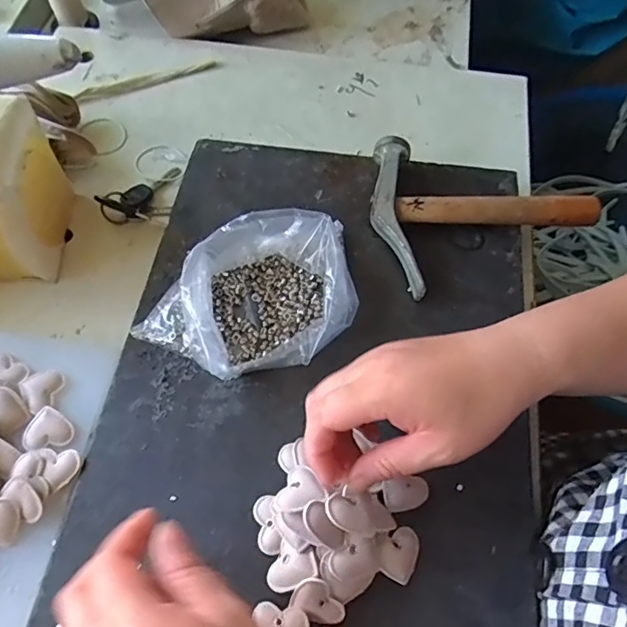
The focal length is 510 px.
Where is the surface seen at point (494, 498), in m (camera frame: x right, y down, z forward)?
(0.117, 0.120, 0.337)

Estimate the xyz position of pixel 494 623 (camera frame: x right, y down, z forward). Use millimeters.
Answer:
(106, 182, 303)

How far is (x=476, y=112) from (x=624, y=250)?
0.317 meters

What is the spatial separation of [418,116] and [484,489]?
1.211 ft

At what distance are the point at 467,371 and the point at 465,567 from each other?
0.137 metres

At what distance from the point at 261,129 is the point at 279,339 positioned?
10.15 inches

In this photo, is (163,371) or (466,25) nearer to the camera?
(163,371)

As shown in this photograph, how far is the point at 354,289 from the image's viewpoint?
1.291ft

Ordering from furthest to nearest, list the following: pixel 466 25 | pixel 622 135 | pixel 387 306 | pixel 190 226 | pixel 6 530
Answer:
pixel 622 135
pixel 466 25
pixel 190 226
pixel 387 306
pixel 6 530

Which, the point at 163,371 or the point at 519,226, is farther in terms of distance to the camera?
the point at 519,226

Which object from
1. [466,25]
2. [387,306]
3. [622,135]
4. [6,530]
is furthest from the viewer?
[622,135]

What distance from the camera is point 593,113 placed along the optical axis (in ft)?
2.505

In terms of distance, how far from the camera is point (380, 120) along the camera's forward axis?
0.534 metres

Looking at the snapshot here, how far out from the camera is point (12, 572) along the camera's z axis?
314mm

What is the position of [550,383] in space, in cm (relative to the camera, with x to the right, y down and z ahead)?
(12.6, 3.8, 27.9)

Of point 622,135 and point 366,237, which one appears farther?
point 622,135

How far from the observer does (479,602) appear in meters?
0.308

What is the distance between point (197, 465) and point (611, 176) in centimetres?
74.7

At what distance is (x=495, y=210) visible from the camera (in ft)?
1.383

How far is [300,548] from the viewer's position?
30.5cm

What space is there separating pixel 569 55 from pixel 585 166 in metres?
0.161

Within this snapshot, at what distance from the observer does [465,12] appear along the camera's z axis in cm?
64.0

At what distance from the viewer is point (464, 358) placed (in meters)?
0.270
